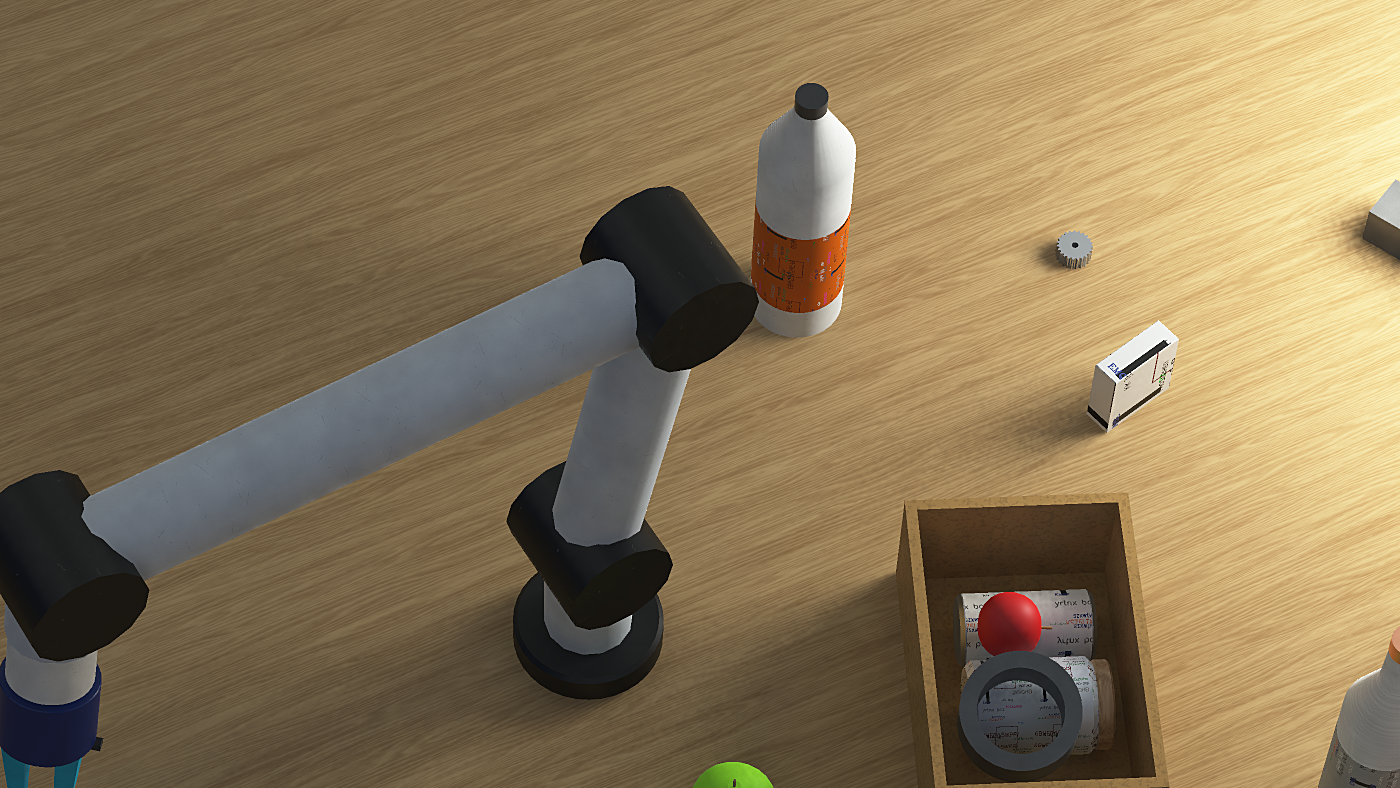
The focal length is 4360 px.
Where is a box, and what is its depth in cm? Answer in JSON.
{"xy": [1132, 376], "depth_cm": 400.9}
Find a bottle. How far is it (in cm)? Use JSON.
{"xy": [802, 217], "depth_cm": 395.7}
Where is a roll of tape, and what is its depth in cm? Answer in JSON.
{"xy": [1027, 672], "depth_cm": 376.6}
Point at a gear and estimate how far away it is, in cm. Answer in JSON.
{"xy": [1074, 250], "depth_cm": 416.0}
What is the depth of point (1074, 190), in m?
4.221
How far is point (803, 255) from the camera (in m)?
4.005
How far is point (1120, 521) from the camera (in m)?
3.865
